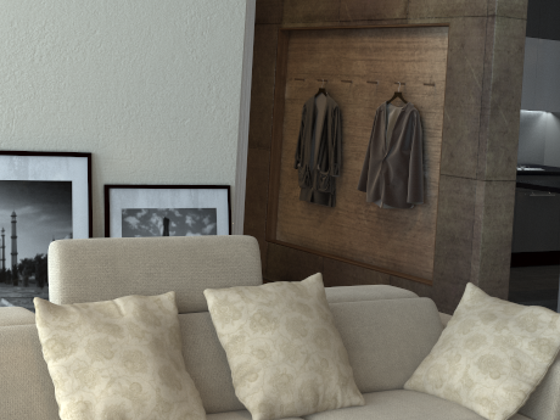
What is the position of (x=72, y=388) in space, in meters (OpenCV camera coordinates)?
(-0.61, 0.53, 3.27)

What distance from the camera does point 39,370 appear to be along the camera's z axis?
3384 millimetres

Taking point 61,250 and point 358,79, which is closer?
point 61,250

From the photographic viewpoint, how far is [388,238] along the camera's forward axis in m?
7.52

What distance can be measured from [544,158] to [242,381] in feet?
27.0

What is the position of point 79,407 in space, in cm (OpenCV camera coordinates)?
(-59, 58, 324)

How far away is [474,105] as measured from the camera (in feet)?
21.8

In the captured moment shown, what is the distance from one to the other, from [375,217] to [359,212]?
0.60ft

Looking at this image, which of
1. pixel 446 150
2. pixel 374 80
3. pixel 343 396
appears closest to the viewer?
pixel 343 396

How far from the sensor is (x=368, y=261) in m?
7.72

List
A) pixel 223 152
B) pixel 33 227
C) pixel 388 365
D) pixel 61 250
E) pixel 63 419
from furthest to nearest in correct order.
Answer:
pixel 223 152 > pixel 33 227 > pixel 388 365 > pixel 61 250 > pixel 63 419

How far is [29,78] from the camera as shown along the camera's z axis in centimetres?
492

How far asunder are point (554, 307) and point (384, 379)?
446 centimetres

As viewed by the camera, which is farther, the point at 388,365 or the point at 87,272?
the point at 388,365

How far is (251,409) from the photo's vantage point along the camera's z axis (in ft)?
11.8

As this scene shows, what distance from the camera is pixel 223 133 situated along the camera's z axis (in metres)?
5.53

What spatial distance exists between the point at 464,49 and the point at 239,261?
10.9ft

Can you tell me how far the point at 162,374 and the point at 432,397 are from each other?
1.13 meters

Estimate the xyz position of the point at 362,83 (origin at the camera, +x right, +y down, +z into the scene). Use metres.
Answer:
(0.59, -0.91, 7.75)

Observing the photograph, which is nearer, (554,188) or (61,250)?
(61,250)

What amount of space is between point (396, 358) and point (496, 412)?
48 cm

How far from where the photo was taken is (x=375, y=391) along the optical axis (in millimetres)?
4082

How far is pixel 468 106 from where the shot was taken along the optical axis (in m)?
6.70
